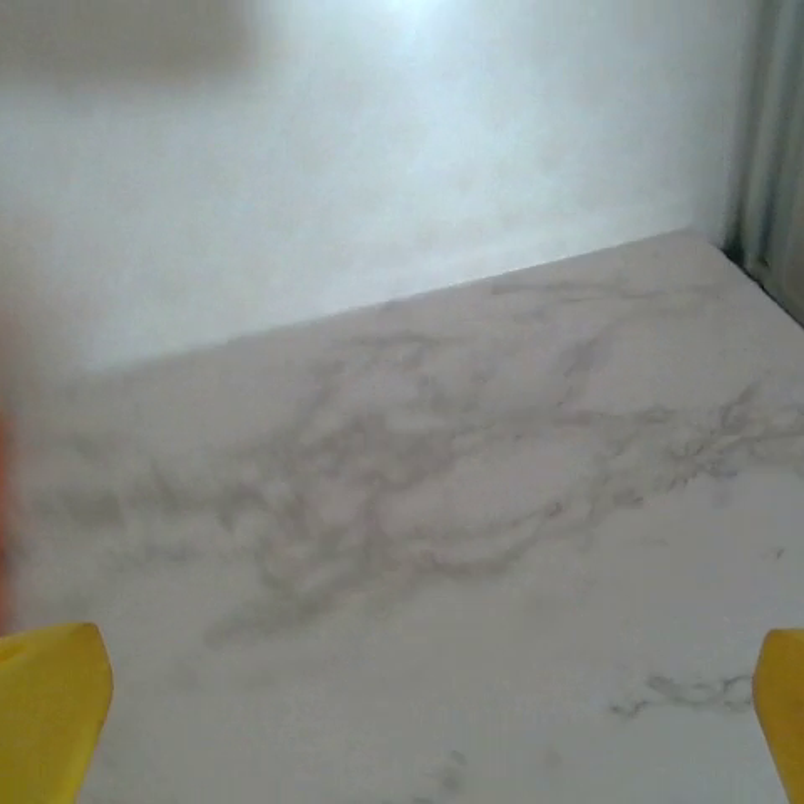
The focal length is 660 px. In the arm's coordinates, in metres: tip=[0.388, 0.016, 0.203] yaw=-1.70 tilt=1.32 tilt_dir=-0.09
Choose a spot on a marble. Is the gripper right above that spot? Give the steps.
Marble: at (471, 543)
Where the gripper would land: below the picture
Gap right in the picture ≈ -0.012 m
Gap up in the picture ≈ 0.169 m
Picture right, in the arm's axes = (cos(yaw), sin(yaw)) = (cos(-1.70), sin(-1.70)) = (-0.129, -0.992)
Picture up, in the arm's axes = (-sin(yaw), cos(yaw)) = (0.992, -0.129)
Move = gap right · picture right + gap up · picture up = -0.012 · (-0.129, -0.992) + 0.169 · (0.992, -0.129) = (0.169, -0.010) m
Goal = tip + move = (0.388, 0.016) + (0.169, -0.010) = (0.557, 0.006) m
Distance to move = √(0.169² + (-0.010)²) = 0.169 m
Lined up (within 0.02 m)? 0.169 ≥ 0.02, so no
